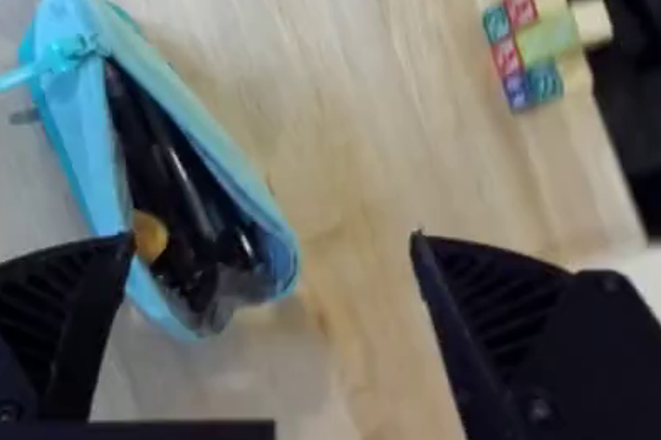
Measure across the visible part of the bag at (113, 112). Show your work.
Actual span ≈ 21.9 cm
Opposite edges: (42, 2), (239, 304)
Span in the image = √((239 − 42)² + (304 − 2)²) = 361 px
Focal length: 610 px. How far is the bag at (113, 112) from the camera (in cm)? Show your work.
Distance = focal length × actual span ÷ span in the image = 610 × 21.9 ÷ 361 = 37.0 cm
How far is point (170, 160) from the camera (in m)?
0.38
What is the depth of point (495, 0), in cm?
52.5
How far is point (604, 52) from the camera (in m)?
1.68
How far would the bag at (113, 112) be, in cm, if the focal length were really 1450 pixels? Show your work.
Distance = focal length × actual span ÷ span in the image = 1450 × 21.9 ÷ 361 = 88.0 cm
